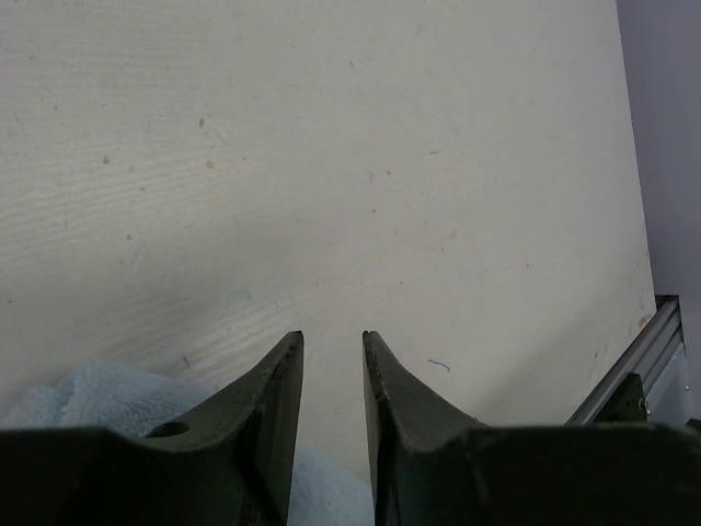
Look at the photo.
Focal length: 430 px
Find the left/right offset of the light blue towel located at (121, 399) relative to the tips of the gripper. Roughly is fine. Answer in a sentence. -> It's 8 cm to the left.
Let me know the depth of the light blue towel. Roughly is fine. Tell me briefly. -> Close to 16 cm.
